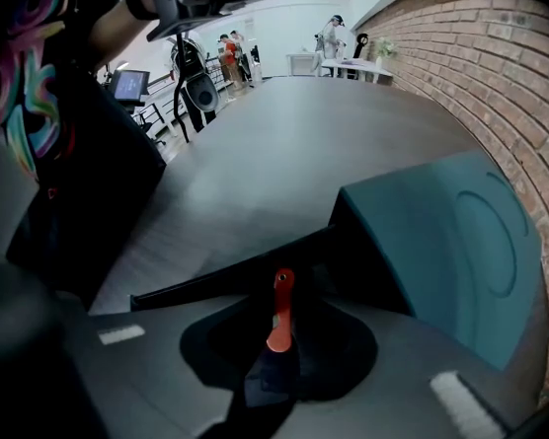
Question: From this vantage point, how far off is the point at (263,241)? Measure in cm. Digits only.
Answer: 14.4

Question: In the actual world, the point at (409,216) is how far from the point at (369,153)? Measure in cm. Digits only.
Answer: 17.9

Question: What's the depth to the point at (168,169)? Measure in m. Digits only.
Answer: 0.241

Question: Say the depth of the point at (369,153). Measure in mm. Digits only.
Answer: 188

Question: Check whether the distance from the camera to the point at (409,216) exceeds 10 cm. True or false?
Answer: false

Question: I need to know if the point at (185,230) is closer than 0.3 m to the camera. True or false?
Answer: true

